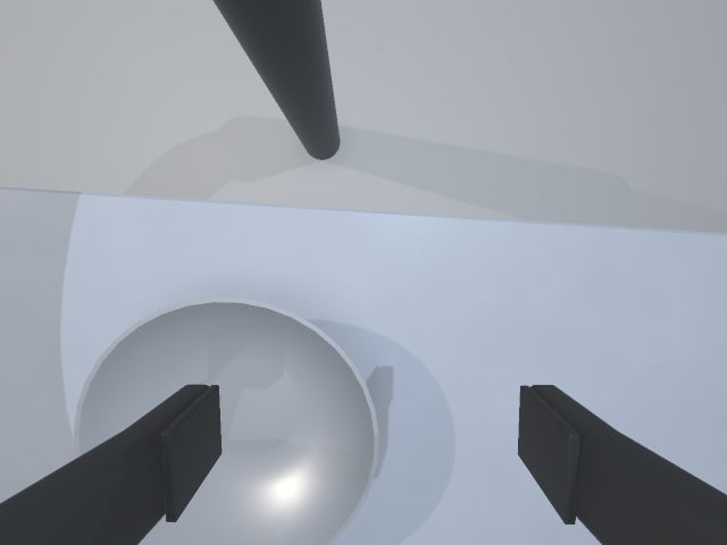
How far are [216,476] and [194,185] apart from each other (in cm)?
82.7

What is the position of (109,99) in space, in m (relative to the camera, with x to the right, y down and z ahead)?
(-0.610, -0.416, 0.938)

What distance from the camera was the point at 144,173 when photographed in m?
0.961

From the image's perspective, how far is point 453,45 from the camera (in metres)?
0.946

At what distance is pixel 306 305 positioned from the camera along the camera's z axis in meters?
0.293

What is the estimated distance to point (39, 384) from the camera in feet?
0.964

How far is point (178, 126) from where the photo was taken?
3.118ft

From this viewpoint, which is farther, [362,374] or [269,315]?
[362,374]

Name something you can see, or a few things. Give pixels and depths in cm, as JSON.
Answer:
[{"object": "bowl", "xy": [268, 419], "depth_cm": 29.9}]

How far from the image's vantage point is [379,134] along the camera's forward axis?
96.7 centimetres

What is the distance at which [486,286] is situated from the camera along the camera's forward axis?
0.968 feet

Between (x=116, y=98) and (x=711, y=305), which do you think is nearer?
(x=711, y=305)

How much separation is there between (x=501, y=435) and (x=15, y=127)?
1234 millimetres

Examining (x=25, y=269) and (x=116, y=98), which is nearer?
(x=25, y=269)

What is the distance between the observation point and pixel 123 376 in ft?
0.850

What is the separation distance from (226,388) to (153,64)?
0.951 metres

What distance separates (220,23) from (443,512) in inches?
42.17

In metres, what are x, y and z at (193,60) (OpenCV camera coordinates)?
(-0.406, -0.506, 0.932)
